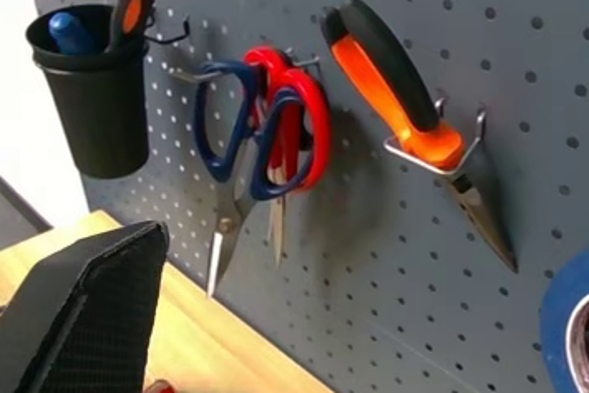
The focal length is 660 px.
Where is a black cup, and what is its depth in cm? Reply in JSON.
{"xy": [98, 90], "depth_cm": 45.1}
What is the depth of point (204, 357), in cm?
60.0
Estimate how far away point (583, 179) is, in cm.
28.4
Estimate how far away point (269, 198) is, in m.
0.406
